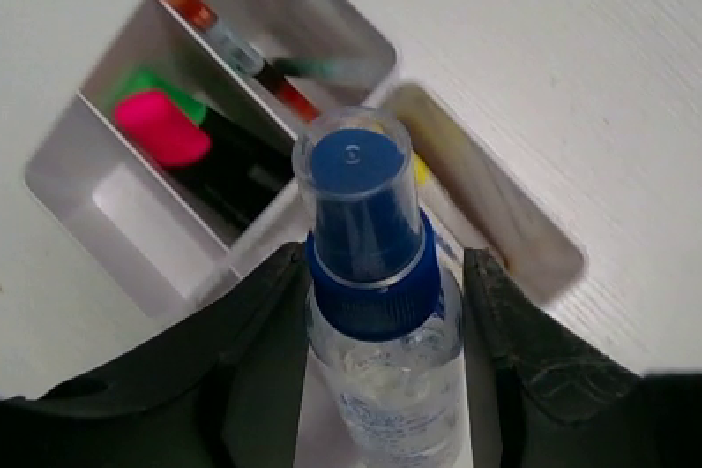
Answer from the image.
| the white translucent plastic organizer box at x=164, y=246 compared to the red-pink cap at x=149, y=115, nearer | red-pink cap |
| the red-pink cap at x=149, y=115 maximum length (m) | 0.038 |
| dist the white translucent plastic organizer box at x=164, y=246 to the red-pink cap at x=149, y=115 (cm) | 10.5 |
